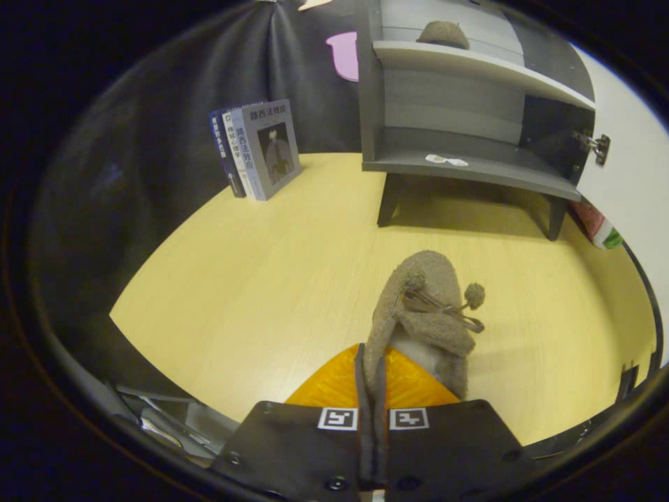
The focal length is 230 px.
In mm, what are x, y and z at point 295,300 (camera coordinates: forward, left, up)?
(284, 51, -72)

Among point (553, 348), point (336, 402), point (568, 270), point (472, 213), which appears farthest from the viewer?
point (472, 213)

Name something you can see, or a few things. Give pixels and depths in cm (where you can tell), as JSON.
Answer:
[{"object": "yellow table", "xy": [257, 279], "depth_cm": 32.1}, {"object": "small white sticker", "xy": [451, 161], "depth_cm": 25.8}, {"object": "grey-brown fuzzy shoe", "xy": [428, 313]}]

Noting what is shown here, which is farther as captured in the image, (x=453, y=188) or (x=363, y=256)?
(x=453, y=188)

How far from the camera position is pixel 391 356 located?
11.9 centimetres

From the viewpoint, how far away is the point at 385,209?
34.8cm

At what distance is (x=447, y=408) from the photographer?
0.057 m

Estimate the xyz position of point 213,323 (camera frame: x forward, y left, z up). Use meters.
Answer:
(0.274, 0.175, -0.112)

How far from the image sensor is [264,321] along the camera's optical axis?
26.7 centimetres

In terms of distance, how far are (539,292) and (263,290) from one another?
384 millimetres

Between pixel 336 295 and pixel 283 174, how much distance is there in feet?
1.261

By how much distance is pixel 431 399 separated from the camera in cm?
7.2

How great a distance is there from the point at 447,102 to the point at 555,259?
1.423 ft

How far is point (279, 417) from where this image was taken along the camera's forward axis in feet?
0.197

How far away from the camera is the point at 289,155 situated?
51.1 centimetres

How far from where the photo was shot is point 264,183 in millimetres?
469

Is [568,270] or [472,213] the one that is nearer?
[568,270]

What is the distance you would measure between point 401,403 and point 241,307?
0.267m
